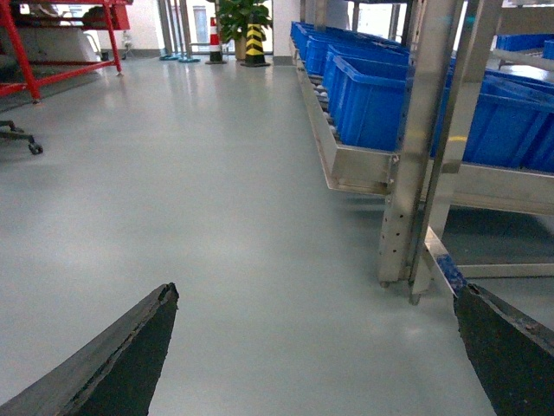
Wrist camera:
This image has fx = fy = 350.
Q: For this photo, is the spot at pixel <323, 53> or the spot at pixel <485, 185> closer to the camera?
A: It looks like the spot at pixel <485, 185> is nearer.
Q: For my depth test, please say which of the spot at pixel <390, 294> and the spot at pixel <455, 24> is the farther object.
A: The spot at pixel <390, 294> is more distant.
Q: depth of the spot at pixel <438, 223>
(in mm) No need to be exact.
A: 740 mm.
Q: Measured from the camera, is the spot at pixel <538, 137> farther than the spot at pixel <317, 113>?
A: no
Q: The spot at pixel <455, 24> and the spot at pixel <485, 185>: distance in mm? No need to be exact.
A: Straight line: 388 mm.
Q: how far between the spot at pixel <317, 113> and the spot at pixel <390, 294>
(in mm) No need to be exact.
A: The distance is about 600 mm.
